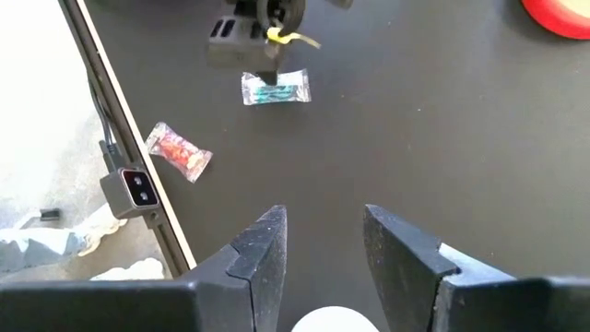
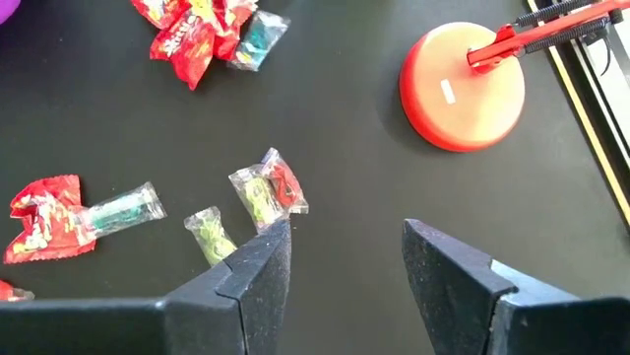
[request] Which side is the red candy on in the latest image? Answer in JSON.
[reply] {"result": "left"}
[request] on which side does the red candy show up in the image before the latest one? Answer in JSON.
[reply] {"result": "left"}
